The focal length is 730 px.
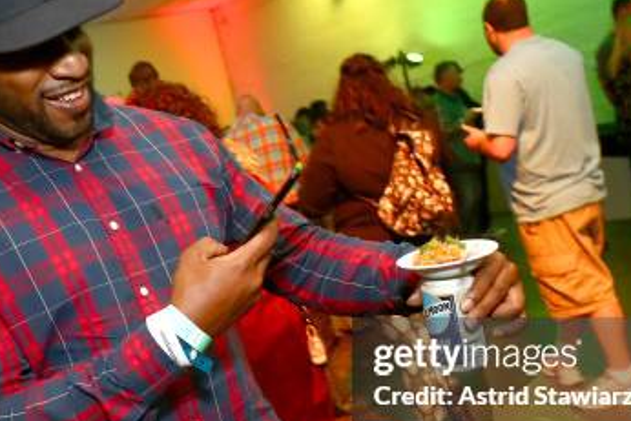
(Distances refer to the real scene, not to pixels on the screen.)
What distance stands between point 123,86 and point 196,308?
10.8 meters

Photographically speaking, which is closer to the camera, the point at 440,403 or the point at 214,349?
the point at 214,349

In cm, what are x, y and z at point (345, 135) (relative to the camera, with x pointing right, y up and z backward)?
(13, 34, -339)

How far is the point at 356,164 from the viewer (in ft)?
11.1

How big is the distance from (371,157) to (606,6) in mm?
5574

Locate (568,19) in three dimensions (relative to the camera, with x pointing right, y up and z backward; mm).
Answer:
(2689, 2043, -8199)

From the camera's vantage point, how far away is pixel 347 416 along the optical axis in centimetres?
413

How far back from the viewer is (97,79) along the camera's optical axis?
11.1m

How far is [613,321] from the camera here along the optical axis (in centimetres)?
355

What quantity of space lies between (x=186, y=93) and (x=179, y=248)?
5.98 feet

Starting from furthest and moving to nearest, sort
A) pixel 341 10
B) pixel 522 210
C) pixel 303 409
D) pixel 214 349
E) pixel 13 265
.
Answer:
pixel 341 10 > pixel 522 210 > pixel 303 409 > pixel 214 349 > pixel 13 265

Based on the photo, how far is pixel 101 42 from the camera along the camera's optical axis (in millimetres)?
11211

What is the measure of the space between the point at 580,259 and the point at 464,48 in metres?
6.11

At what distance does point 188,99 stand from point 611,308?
7.21 ft

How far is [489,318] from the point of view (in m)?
1.25

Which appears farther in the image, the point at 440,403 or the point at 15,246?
the point at 440,403

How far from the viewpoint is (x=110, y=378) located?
0.99 meters

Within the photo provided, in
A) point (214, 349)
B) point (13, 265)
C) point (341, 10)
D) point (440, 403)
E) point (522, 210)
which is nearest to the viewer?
point (13, 265)

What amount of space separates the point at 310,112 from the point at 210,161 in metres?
7.79

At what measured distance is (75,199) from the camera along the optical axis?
3.94 feet

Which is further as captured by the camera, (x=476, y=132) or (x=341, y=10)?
(x=341, y=10)

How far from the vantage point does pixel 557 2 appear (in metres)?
8.22

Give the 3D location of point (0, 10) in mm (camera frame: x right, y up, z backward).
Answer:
(-469, 299, -1064)
